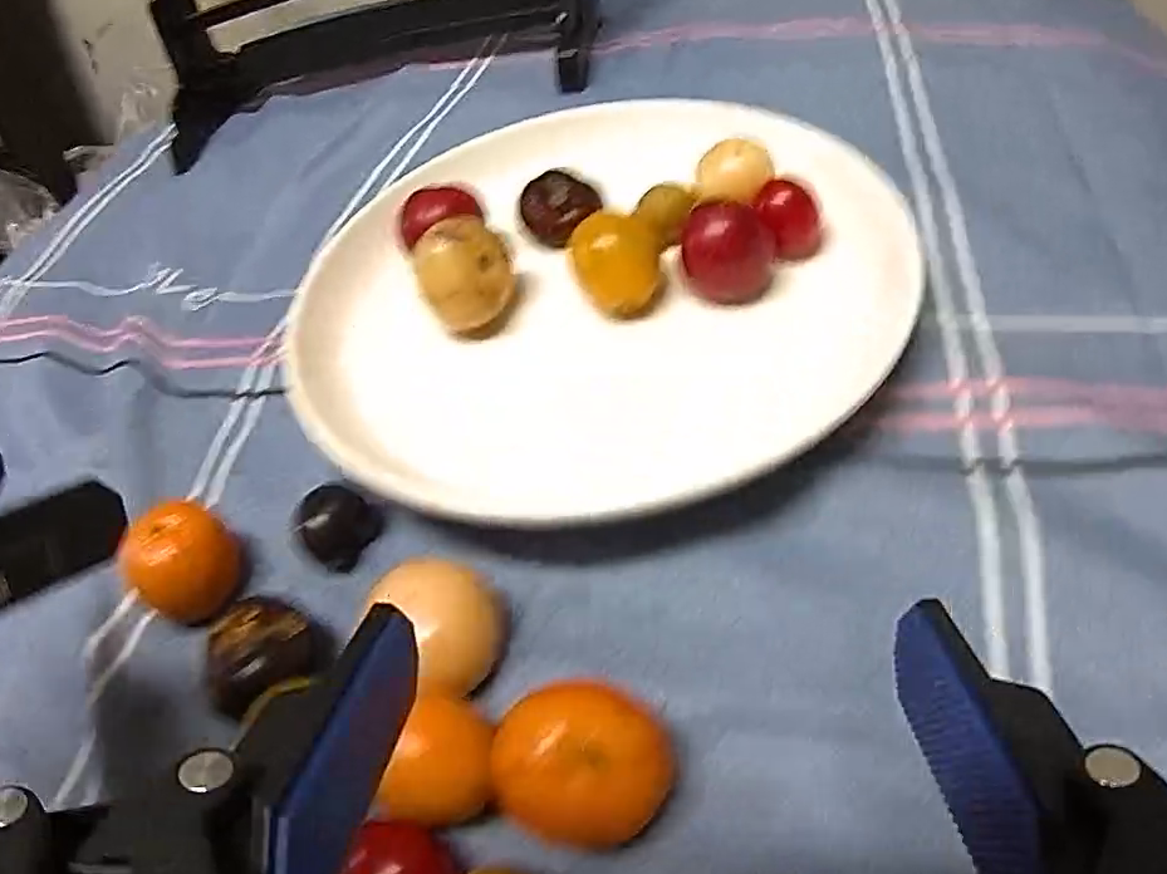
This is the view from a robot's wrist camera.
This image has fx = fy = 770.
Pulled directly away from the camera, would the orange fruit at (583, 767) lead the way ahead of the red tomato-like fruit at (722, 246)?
No.
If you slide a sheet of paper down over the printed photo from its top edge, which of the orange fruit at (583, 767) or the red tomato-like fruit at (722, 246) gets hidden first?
The red tomato-like fruit.
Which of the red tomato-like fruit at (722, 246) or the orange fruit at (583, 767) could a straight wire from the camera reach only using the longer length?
The red tomato-like fruit.
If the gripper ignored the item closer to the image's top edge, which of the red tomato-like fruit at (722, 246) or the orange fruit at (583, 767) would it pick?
The orange fruit.
